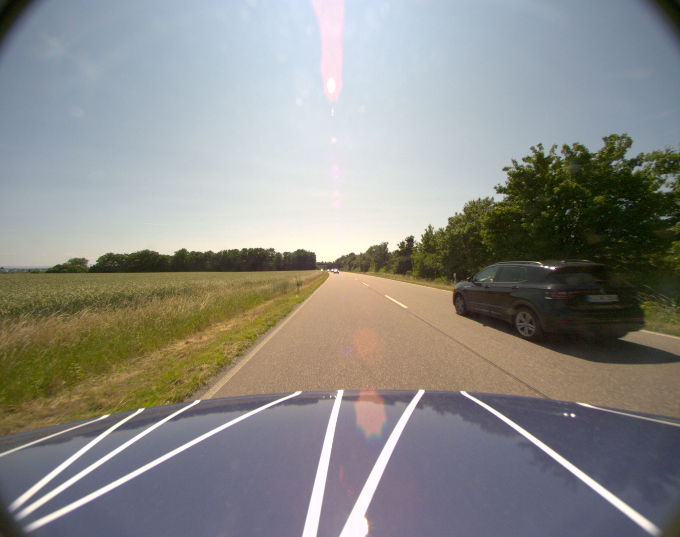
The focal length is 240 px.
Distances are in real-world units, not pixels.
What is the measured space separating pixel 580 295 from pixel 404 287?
1478cm

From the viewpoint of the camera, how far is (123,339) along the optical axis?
580 cm

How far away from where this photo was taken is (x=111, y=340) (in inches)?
194

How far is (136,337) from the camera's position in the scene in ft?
19.4

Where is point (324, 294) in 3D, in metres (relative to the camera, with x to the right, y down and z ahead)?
(-1.10, 1.54, 15.56)

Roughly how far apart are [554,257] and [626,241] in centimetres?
280

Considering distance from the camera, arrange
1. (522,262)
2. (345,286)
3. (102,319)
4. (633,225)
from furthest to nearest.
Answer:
(345,286) → (522,262) → (633,225) → (102,319)

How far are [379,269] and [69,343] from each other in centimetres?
5994

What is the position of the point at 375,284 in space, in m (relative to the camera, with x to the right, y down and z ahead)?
(3.31, 1.32, 22.99)

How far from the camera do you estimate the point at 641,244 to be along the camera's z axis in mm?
10340

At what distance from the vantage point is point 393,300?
38.8ft

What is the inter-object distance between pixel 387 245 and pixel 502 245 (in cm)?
4882

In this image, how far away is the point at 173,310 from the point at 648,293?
10462 mm

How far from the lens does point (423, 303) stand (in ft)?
35.1

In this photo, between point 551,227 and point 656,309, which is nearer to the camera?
point 656,309

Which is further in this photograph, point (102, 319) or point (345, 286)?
point (345, 286)

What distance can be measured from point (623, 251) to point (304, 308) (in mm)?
13093

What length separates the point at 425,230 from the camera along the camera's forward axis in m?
31.9

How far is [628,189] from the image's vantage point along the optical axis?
967 centimetres

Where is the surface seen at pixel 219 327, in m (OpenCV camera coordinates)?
(-4.09, 1.90, 8.05)

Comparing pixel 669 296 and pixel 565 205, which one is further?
pixel 565 205

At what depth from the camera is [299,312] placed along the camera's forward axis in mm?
9589

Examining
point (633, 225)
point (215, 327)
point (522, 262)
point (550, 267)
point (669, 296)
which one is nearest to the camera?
point (669, 296)
